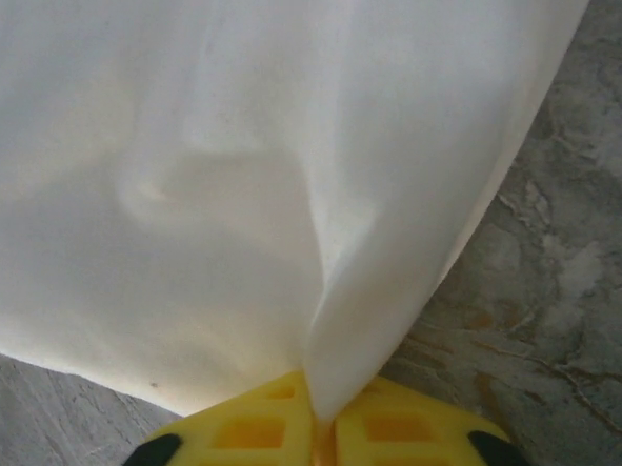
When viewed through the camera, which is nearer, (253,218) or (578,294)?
(578,294)

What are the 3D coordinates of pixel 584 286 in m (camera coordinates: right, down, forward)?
(0.046, 0.009, 0.068)

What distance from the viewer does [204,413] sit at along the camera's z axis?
71mm

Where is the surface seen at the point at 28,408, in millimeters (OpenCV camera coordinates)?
(-122, 76, 178)

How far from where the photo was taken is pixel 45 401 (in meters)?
0.170

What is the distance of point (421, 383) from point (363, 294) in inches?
0.92

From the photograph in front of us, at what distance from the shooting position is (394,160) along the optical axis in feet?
0.252

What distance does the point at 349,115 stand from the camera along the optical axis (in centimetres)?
8.1

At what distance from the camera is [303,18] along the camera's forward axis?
85mm

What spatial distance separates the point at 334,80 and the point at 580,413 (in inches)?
3.02

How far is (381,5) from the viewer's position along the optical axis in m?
0.076

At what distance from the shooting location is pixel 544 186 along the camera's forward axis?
69mm

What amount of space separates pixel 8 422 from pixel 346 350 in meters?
0.191

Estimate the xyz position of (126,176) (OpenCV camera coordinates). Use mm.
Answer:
(-50, -16, 113)

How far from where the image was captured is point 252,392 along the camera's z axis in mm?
79

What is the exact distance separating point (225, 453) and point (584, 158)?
72mm

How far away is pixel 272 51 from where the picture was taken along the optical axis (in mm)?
89

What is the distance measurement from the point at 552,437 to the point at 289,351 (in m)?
0.055

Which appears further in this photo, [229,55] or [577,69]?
[229,55]

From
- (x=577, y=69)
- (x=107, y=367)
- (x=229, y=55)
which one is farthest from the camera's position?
(x=107, y=367)

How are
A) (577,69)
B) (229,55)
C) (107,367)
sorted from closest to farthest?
(577,69)
(229,55)
(107,367)

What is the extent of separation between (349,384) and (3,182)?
0.127m

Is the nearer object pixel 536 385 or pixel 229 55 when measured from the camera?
pixel 536 385
